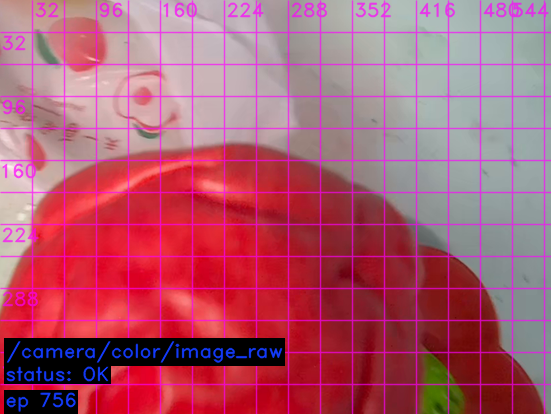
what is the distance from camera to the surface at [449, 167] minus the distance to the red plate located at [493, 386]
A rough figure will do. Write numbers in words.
ten centimetres
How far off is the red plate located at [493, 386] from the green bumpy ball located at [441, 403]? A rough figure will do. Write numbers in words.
six centimetres
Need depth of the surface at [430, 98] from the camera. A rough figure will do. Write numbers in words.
forty-seven centimetres
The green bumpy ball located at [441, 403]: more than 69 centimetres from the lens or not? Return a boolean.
false
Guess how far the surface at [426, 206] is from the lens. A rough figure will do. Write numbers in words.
forty-four centimetres
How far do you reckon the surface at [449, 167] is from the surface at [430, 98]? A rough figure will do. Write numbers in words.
seven centimetres
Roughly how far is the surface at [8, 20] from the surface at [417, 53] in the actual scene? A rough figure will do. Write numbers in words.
forty-one centimetres
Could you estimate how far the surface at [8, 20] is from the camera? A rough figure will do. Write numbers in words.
thirty-nine centimetres
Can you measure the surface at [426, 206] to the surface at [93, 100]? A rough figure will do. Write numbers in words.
thirty-one centimetres
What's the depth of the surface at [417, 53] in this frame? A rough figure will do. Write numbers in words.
forty-nine centimetres
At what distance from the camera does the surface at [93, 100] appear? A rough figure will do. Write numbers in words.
thirty-nine centimetres
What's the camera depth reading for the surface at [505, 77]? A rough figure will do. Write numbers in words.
fifty centimetres
